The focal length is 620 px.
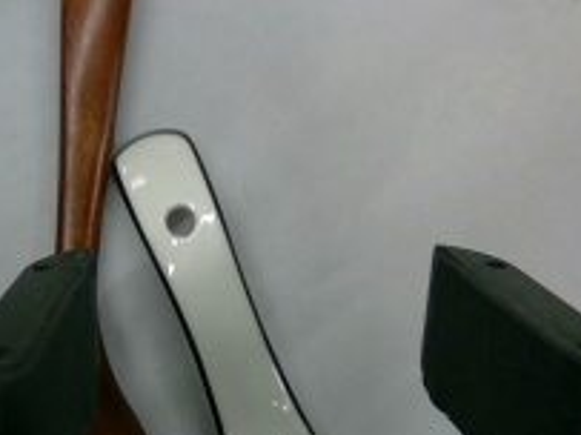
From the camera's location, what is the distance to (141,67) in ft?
0.428

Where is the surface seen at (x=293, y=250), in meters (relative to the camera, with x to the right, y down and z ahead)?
(0.000, 0.007, 0.137)

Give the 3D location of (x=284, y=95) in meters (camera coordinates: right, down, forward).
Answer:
(-0.002, -0.026, 0.138)

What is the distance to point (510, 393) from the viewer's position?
0.082 metres

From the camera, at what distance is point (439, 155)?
0.478ft

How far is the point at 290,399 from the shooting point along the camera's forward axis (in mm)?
133

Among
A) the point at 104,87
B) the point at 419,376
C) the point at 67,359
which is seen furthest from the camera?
the point at 419,376

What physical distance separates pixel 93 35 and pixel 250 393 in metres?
0.080

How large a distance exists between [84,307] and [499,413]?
58mm

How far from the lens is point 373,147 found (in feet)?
0.466

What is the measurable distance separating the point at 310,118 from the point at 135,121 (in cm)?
3.8

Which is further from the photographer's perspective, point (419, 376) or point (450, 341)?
point (419, 376)

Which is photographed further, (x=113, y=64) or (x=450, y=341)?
(x=113, y=64)

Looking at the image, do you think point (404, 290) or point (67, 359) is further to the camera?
point (404, 290)

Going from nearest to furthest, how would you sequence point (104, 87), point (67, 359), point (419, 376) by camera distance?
point (67, 359)
point (104, 87)
point (419, 376)

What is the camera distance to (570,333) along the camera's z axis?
3.00 inches

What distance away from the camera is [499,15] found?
0.493ft

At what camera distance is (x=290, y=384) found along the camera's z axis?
0.135 meters

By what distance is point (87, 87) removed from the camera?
12.0 cm

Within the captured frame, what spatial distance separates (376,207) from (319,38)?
0.128ft

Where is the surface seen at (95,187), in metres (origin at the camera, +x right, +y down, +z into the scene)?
(-0.040, -0.006, 0.123)

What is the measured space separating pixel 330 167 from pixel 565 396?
0.252ft

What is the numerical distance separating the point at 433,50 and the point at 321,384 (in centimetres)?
7.9
